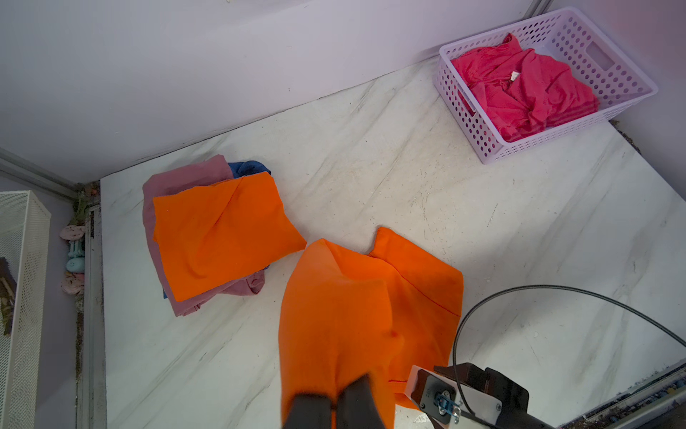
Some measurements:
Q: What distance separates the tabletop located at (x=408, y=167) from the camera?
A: Looking through the camera, the tabletop located at (x=408, y=167) is about 0.518 metres away.
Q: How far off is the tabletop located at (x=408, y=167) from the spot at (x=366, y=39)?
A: Measured in 3D, the distance from the spot at (x=366, y=39) to the tabletop located at (x=408, y=167) is 0.268 metres.
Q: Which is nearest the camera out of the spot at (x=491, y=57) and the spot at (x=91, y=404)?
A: Of the spot at (x=491, y=57) and the spot at (x=91, y=404), the lower depth value goes to the spot at (x=91, y=404).
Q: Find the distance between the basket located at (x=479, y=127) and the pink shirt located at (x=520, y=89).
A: The estimated distance from the pink shirt located at (x=520, y=89) to the basket located at (x=479, y=127) is 0.149 metres.
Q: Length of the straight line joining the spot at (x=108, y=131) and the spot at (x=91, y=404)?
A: Measured in 3D, the distance from the spot at (x=108, y=131) to the spot at (x=91, y=404) is 0.464 metres.
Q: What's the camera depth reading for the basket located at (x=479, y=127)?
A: Looking through the camera, the basket located at (x=479, y=127) is about 0.483 metres away.
